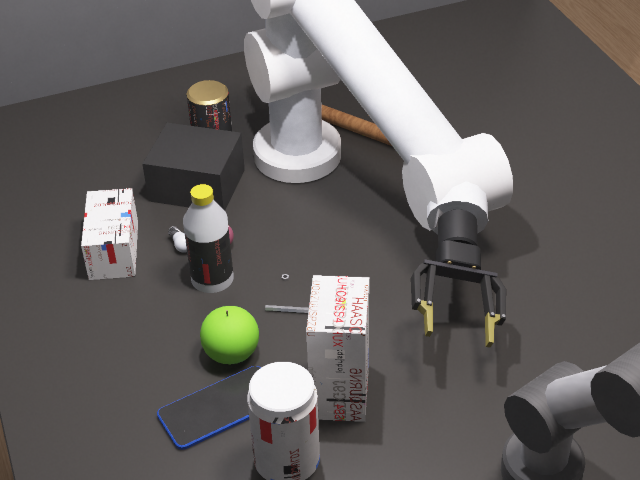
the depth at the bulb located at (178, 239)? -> Roughly 1.68 metres
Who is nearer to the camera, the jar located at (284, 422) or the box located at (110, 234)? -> The jar
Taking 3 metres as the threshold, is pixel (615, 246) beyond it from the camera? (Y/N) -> N
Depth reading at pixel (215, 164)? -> Roughly 1.73 metres
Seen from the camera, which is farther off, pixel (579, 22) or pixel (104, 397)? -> Pixel (579, 22)
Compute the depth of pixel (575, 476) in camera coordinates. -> Roughly 1.34 metres
